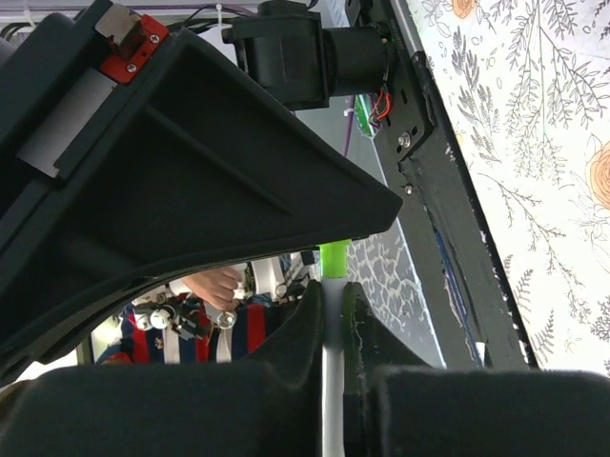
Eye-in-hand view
- Would you say pixel (317, 321) is behind pixel (556, 161), depth-wise, from the camera's view?
- no
- Figure out whether pixel (198, 140) or pixel (541, 348) is nearer the camera.
- pixel (198, 140)
- Find the distance between pixel (478, 97) and pixel (541, 348).
- 188 millimetres
- How far does the camera sit from pixel (54, 76)?
- 98 millimetres
